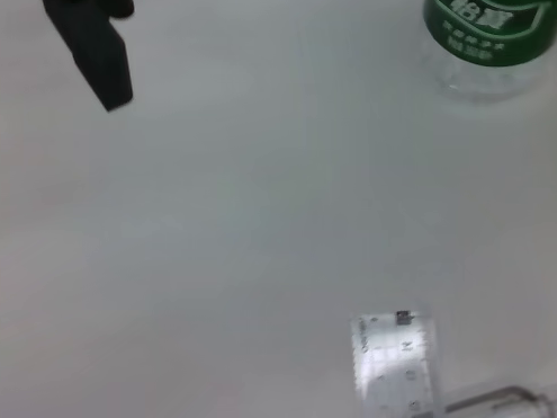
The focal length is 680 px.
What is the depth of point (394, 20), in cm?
33.3
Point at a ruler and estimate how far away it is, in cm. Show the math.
Pixel: (395, 367)
Edges: (355, 372), (434, 362)
Size in pixels = sqrt((434 - 355)**2 + (372 - 362)**2) = 80 px
Physical size ~ 3.0 cm
Distance = focal length * physical size / size in pixels = 680 * 3.0 / 80 = 25.5 cm
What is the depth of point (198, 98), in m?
0.316
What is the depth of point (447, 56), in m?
0.291
